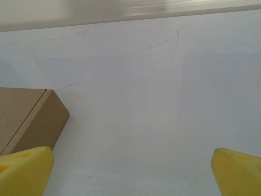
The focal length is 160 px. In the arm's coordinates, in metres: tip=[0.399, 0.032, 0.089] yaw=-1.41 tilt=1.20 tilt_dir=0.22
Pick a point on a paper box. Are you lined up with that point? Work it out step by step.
Paper box: at (30, 118)
Spot straight below the gripper: (143, 186)
Error right in the picture ≈ -0.110 m
Error up in the picture ≈ 0.055 m
Picture right, in the arm's axes = (cos(yaw), sin(yaw)) = (cos(-1.41), sin(-1.41)) = (0.160, -0.987)
Picture up, in the arm's axes = (-sin(yaw), cos(yaw)) = (0.987, 0.160)
Move = error right · picture right + error up · picture up = -0.110 · (0.160, -0.987) + 0.055 · (0.987, 0.160) = (0.037, 0.117) m
Goal = tip + move = (0.399, 0.032) + (0.037, 0.117) = (0.436, 0.149) m
Distance to move = √(0.037² + 0.117²) = 0.123 m
Lined up (within 0.02 m)? 0.123 ≥ 0.02, so no
